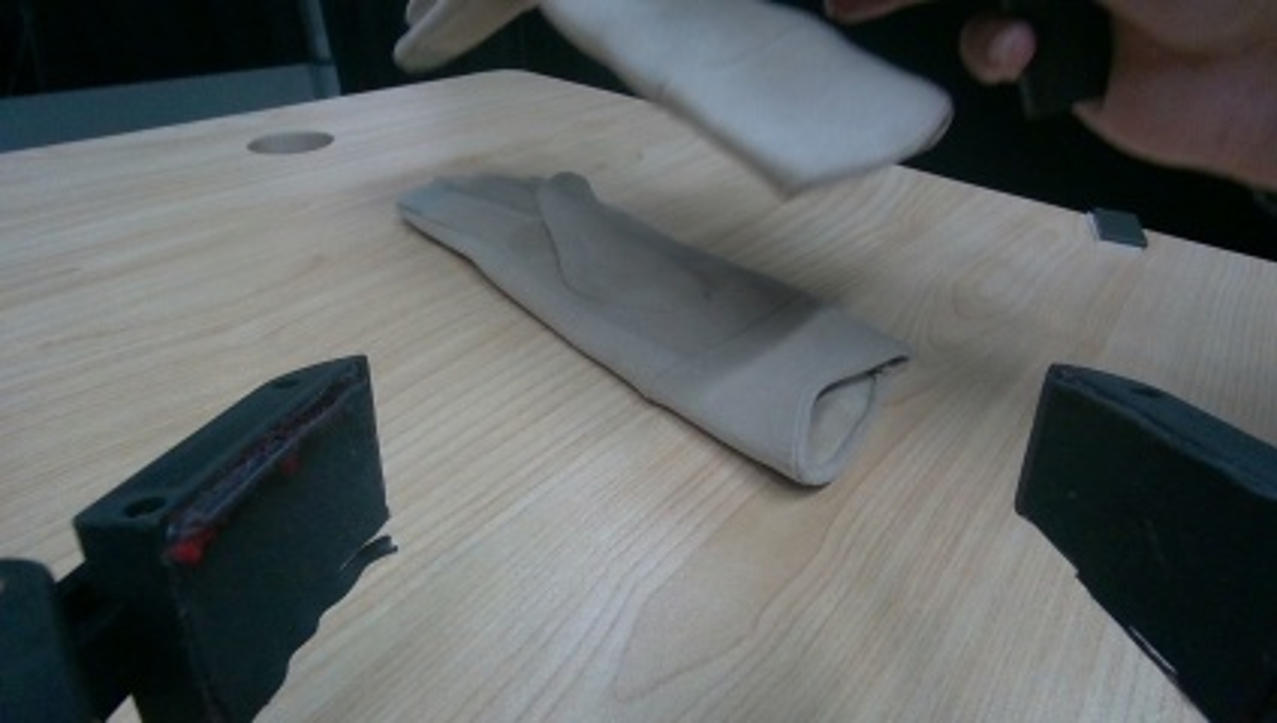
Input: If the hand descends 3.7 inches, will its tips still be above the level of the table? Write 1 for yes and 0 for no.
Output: 0.
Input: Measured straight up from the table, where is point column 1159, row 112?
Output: Around 3.7 inches.
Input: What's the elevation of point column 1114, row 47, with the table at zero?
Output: Around 4.2 inches.
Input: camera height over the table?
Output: Around 5.2 inches.
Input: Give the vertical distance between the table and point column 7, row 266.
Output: Around 0.0 inches.
